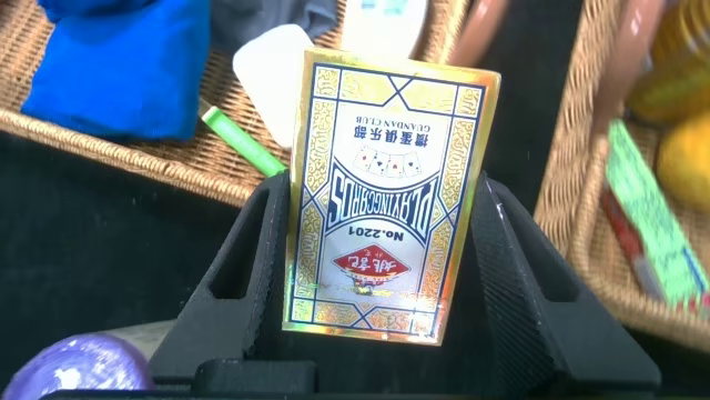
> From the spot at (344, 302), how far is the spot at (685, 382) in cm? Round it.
Between the spot at (344, 302) and the spot at (685, 382), the distance is 24 cm.
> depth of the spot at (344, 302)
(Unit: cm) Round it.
The camera is separated from the spot at (344, 302) by 14 cm.
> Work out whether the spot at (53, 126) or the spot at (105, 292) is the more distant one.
Looking at the spot at (53, 126) and the spot at (105, 292), the one further back is the spot at (105, 292).
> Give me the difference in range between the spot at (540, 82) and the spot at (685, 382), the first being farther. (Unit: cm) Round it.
The offset in depth of the spot at (540, 82) relative to the spot at (685, 382) is 5 cm.
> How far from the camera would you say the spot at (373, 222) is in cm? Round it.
The distance between the lens and the spot at (373, 222) is 13 cm.
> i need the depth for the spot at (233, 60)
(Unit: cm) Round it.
The spot at (233, 60) lies at roughly 26 cm from the camera.
